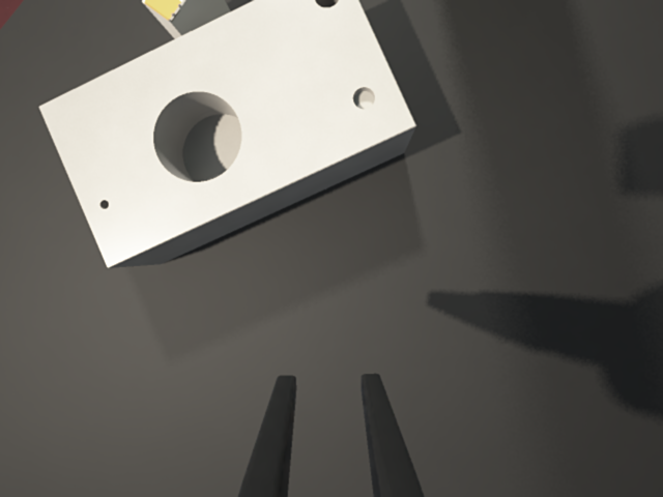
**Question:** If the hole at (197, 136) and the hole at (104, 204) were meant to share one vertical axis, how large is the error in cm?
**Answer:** Approximately 6 centimetres.

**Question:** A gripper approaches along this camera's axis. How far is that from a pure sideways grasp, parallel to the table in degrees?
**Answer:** Approximately 86°.

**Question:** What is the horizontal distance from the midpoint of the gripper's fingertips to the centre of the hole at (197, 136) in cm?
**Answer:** Approximately 13 centimetres.

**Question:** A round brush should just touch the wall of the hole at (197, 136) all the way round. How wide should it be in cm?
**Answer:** Approximately 5 centimetres.

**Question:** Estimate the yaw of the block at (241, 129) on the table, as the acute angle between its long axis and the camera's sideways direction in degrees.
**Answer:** Approximately 24°.

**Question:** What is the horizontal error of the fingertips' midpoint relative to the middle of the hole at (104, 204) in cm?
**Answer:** Approximately 15 centimetres.

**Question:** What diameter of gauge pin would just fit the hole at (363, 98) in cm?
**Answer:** Approximately 1 centimetre.

